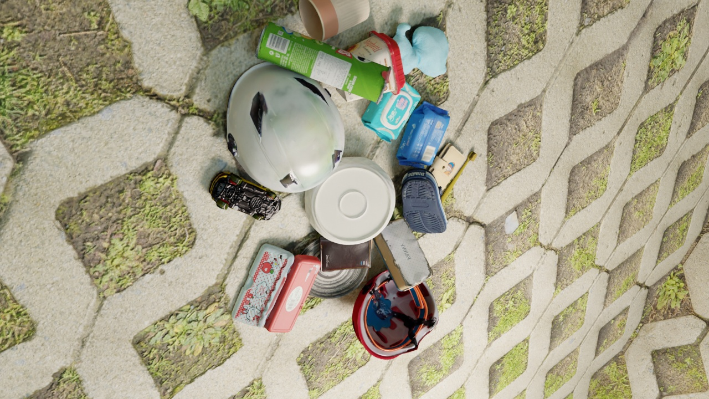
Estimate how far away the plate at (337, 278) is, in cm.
122.6
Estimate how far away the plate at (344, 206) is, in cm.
112.4
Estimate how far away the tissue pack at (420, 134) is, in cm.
119.8
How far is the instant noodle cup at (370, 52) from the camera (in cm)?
101.3
